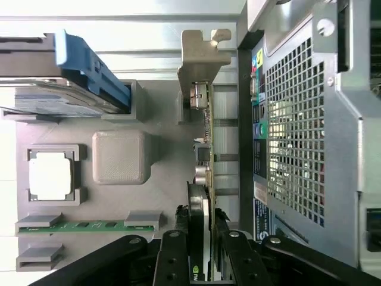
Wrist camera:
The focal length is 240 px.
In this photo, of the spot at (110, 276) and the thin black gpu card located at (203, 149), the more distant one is the thin black gpu card located at (203, 149).
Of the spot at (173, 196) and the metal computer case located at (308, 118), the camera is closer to the metal computer case located at (308, 118).
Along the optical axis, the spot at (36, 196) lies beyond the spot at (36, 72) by 14 cm.
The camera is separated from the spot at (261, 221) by 26 cm.
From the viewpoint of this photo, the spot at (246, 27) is 23 cm away.
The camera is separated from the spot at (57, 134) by 26 cm.
